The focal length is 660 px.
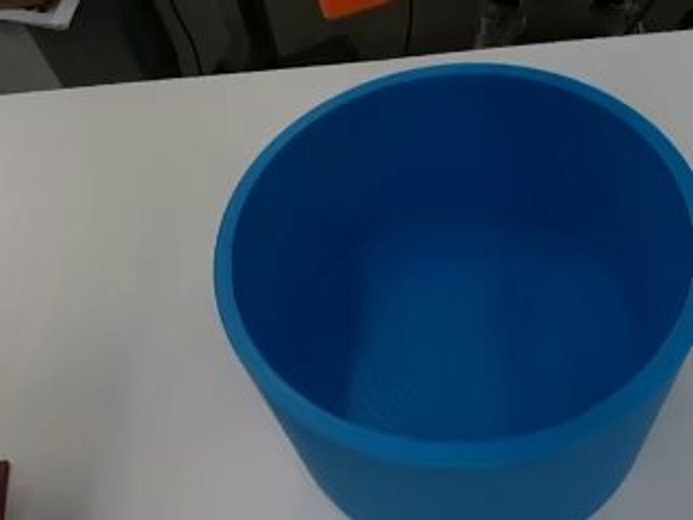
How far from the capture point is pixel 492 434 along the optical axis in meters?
0.285

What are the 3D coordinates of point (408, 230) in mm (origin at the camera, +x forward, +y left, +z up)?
(339, -30, 15)

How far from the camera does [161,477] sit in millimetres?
300

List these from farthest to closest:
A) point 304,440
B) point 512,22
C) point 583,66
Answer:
1. point 512,22
2. point 583,66
3. point 304,440

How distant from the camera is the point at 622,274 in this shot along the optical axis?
277mm

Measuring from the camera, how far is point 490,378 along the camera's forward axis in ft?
0.985

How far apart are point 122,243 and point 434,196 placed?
187 mm

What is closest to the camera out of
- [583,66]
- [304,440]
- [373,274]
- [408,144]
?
[304,440]

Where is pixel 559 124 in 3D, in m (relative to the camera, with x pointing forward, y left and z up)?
(0.268, -0.085, 0.055)

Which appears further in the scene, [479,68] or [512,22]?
[512,22]

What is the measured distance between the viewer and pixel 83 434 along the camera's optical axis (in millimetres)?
320

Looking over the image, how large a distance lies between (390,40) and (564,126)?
1.813 metres

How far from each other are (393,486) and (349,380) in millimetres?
110

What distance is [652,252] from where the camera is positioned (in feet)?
0.799

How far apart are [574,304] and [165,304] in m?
0.210

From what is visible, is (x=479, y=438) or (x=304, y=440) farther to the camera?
(x=479, y=438)

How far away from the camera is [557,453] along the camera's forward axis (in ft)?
0.576

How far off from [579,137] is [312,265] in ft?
0.433

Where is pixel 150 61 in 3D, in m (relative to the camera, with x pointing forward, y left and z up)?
(1.140, 0.343, 0.342)

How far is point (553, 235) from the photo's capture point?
1.029ft

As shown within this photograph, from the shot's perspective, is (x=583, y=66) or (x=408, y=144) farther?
(x=583, y=66)

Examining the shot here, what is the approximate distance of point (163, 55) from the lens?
1143 millimetres

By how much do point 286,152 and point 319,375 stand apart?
10.5 cm
